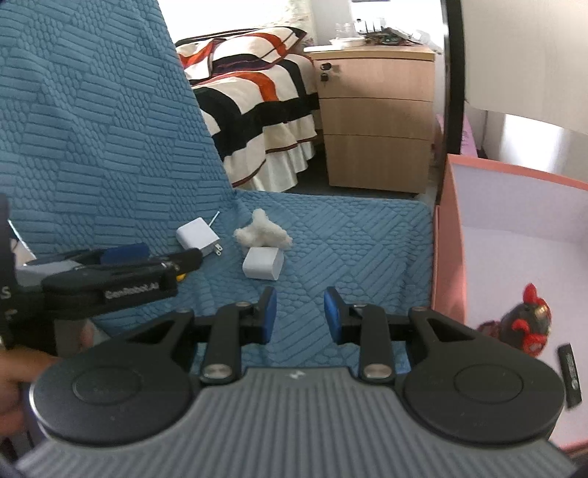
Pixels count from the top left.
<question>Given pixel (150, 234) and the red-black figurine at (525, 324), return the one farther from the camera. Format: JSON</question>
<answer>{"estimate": "pixel (150, 234)"}</answer>
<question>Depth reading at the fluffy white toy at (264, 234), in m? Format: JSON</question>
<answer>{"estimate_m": 0.367}</answer>
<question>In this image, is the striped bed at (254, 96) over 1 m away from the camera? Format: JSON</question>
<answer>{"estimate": false}</answer>
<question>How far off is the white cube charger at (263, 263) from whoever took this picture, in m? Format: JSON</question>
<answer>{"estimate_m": 0.346}</answer>
